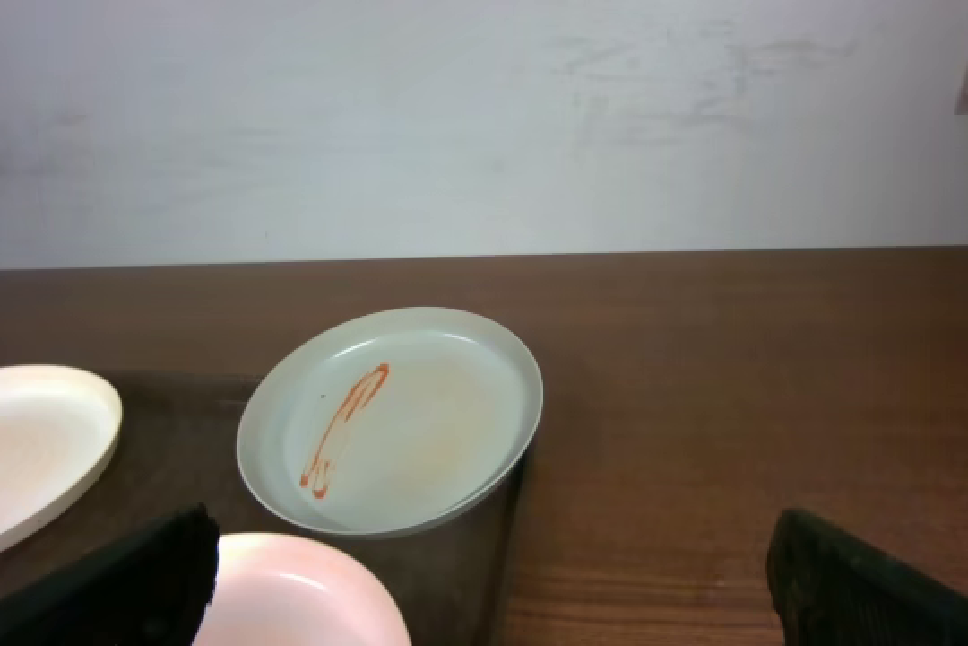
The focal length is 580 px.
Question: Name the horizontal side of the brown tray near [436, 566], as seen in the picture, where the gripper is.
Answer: Right

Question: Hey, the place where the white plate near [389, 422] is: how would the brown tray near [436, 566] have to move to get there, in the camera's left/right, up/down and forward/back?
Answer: 3.9 cm to the left, then 5.5 cm up, then 9.4 cm forward

